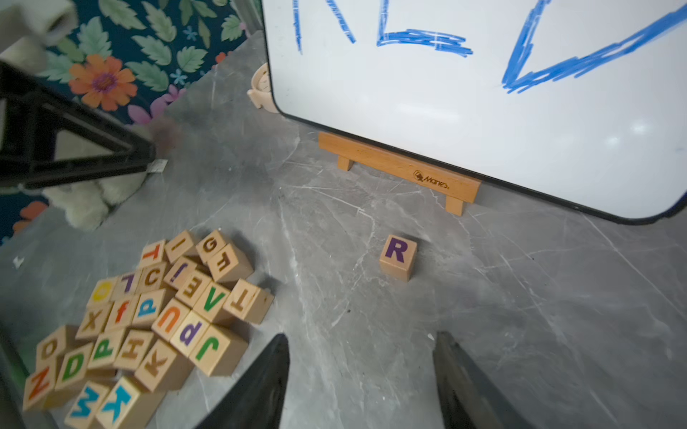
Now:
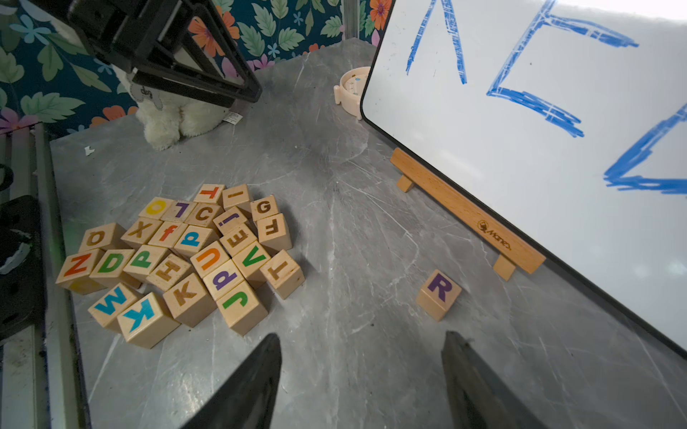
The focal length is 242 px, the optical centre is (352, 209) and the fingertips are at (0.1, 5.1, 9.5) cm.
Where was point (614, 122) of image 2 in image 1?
[493, 28]
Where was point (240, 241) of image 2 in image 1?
[196, 288]
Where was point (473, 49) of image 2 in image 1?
[348, 4]
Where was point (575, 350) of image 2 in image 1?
[535, 253]
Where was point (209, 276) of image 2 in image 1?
[175, 336]
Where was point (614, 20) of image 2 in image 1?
out of view
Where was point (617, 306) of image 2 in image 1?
[553, 199]
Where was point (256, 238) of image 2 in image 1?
[211, 278]
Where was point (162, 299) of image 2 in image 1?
[135, 379]
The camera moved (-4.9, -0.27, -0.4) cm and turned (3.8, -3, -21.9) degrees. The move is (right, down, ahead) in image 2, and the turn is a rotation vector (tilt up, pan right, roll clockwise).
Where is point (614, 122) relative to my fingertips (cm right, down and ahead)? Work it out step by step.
Same point in image 1: (493, 28)
Lens distortion: small, but non-square pixels can throw off triangulation
Estimated depth ~ 17.7 cm
Right of the camera ~ 19.2 cm
Down from the camera ~ -6.0 cm
From the fingertips = (right, down, depth) - fingertips = (19.2, -6.0, 17.7) - (0.1, 5.1, 9.5) = (19.1, -11.1, 8.2) cm
Between the fingers? no
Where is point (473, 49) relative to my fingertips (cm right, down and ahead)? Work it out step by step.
Same point in image 1: (348, 4)
Lens distortion: small, but non-square pixels can throw off triangulation
Estimated depth ~ 23.2 cm
Right of the camera ~ 11.6 cm
Down from the camera ~ -14.4 cm
From the fingertips = (right, down, depth) - fingertips = (11.6, -14.4, 23.2) - (0.1, 5.1, 9.5) = (11.5, -19.5, 13.7) cm
Between the fingers? no
